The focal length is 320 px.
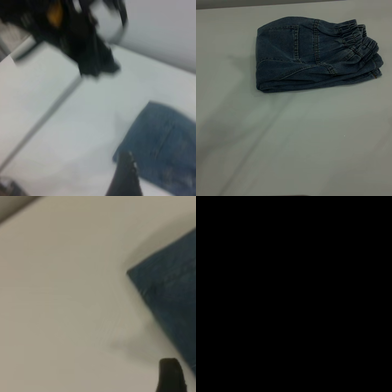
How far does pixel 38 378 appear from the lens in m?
0.417

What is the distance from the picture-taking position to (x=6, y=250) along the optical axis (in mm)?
455

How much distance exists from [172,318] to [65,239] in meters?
0.176

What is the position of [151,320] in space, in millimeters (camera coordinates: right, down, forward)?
(68, 33, 404)

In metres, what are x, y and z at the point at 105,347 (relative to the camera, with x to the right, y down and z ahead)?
(0.009, 0.068, 0.407)

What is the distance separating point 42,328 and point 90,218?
15.8cm

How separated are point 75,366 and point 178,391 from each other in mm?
323

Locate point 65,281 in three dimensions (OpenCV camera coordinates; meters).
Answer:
(-0.043, -0.017, 0.432)

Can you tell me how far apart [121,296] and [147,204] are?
0.126 metres

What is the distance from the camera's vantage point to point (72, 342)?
1.366ft

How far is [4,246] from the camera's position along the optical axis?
1.499 ft

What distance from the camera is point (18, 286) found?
44.3 centimetres

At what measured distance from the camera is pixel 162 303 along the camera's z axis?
0.392 meters

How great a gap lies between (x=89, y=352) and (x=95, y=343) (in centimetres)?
1.4

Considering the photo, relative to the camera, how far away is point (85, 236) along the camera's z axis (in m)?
0.437

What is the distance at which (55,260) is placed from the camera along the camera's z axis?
1.442ft

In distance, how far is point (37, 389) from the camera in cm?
41.4

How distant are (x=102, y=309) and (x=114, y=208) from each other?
0.137 m
